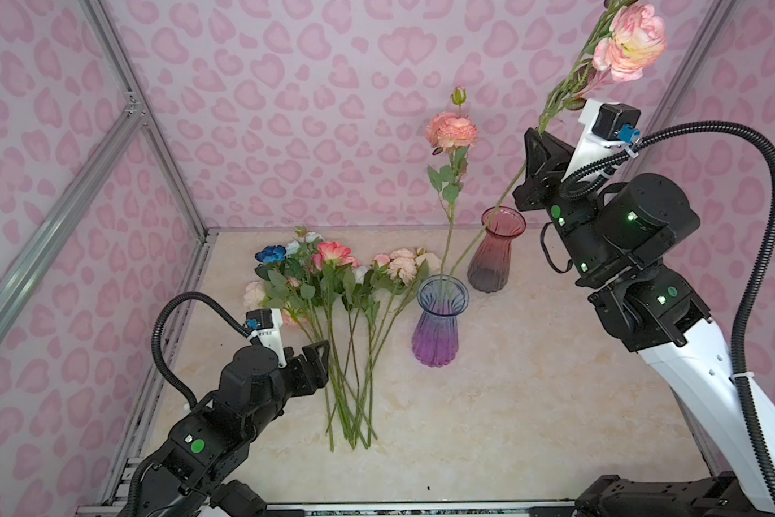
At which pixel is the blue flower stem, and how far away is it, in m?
(268, 253), 1.045 m
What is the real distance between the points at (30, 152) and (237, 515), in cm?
66.5
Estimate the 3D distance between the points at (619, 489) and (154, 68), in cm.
116.9
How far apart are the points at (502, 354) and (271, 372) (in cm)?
61.8
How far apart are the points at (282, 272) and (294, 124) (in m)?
0.359
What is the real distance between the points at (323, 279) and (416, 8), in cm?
62.0
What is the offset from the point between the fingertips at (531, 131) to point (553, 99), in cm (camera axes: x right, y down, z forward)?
1.1, -2.3, -4.5
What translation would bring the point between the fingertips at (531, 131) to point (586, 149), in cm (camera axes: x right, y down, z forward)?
2.6, 4.8, -9.3
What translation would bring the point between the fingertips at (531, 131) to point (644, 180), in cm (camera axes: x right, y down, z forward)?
5.2, 9.4, -15.1
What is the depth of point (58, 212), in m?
0.716
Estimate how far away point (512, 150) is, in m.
0.552
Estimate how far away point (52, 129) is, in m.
0.733
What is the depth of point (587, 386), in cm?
92.6
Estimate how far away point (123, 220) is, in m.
0.936
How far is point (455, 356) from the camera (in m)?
0.950
